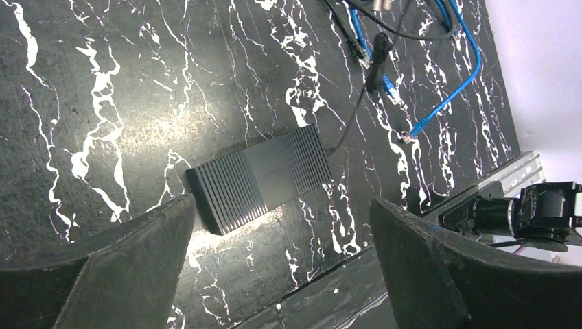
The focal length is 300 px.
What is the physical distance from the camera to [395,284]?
0.115m

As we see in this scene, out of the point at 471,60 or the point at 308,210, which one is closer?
the point at 308,210

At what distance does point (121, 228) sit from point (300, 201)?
250 millimetres

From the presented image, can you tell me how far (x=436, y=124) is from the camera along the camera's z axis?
1.575 ft

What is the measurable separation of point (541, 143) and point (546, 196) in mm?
324

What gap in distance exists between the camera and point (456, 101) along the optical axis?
1.690 feet

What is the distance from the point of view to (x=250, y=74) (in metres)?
0.318

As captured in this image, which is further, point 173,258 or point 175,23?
point 175,23

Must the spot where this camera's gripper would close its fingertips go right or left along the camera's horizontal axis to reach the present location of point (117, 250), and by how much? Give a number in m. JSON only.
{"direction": "left", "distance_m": 0.044}

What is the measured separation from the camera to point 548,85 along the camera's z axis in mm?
596

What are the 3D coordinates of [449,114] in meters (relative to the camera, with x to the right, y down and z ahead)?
(0.278, -0.091, 0.501)

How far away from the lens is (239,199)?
0.274 metres

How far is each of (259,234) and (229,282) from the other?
5.4 centimetres

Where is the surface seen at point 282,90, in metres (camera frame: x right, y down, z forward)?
(-0.004, -0.088, 0.337)

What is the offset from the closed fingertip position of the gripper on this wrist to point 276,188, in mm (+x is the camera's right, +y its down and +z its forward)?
(-6, 3, 144)

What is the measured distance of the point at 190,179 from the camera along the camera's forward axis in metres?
0.274

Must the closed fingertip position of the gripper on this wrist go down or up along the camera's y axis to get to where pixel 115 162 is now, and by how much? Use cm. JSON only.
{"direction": "up", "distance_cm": 2.2}

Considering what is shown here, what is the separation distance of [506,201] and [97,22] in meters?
0.574

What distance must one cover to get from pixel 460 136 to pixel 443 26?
197mm

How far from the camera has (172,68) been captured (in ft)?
0.909

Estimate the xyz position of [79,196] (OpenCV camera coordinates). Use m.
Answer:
(-0.163, 0.023, 0.233)

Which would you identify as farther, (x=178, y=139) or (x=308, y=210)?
(x=308, y=210)

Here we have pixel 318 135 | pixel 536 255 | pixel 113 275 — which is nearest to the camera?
pixel 113 275

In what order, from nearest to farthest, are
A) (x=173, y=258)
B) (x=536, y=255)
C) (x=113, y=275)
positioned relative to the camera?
(x=113, y=275)
(x=173, y=258)
(x=536, y=255)

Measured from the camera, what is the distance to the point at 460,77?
0.529m

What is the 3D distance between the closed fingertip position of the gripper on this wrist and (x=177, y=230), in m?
0.050

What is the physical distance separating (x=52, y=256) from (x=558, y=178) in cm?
86.0
